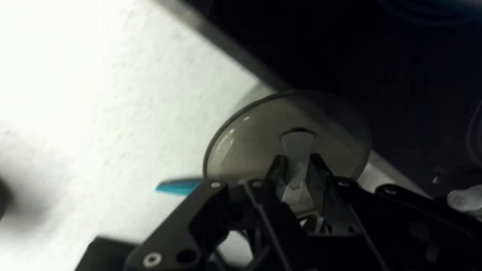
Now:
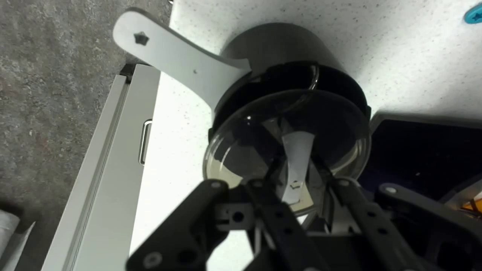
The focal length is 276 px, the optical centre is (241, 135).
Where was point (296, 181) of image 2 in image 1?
moved
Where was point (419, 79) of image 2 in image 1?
[134, 220]
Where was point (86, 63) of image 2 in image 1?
out of view
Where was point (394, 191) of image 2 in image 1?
on the gripper
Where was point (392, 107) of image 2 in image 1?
[114, 236]
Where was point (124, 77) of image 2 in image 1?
out of view
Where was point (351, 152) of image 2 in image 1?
moved
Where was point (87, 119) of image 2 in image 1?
out of view
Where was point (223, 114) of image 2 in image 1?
moved
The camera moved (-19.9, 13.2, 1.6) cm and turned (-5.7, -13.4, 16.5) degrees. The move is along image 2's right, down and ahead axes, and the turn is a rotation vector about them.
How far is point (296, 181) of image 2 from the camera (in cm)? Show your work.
Match in image 1: it moved, so can't triangulate
Depth: about 16.0 cm
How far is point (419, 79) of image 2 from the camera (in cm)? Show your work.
Match in image 1: (134, 220)
Lens distortion: small
With the camera's turn undone = (134, 220) rotated by (5.7, 13.4, -16.5) degrees = (226, 203)
Shift in x = 226 - 419 = -193 px
Pixels from centre = 226 - 241 = -15 px
Depth = (focal length * move right - pixels from centre * move ahead) / shift = (276 * (-19.9) - (-15) * 1.6) / (-193) = (-5492.4 - (-24)) / (-193) = -5468.4 / (-193) = 28.3 cm
